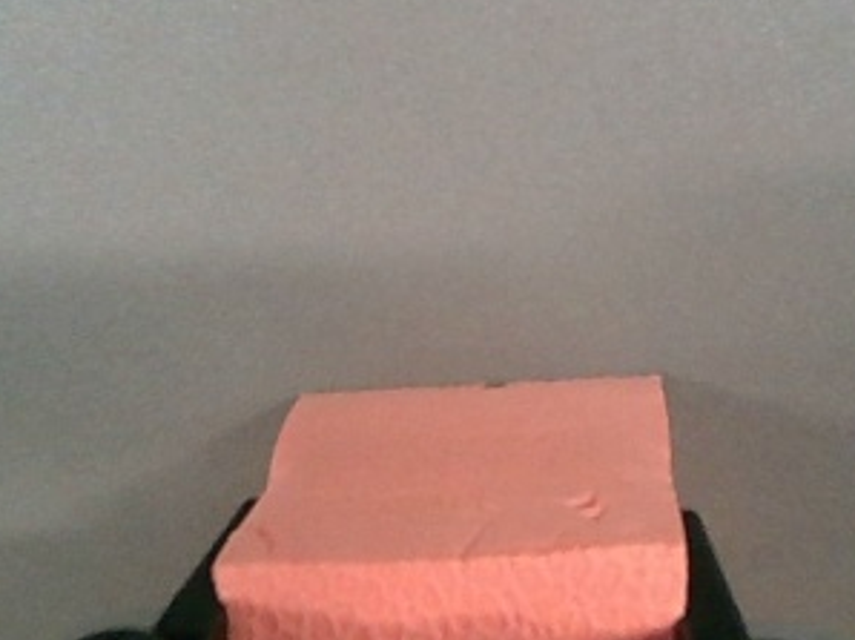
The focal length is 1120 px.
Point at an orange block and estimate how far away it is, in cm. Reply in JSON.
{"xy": [451, 581], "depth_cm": 12.7}
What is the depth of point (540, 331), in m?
0.182
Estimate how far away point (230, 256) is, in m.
0.180
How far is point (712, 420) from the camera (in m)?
0.183
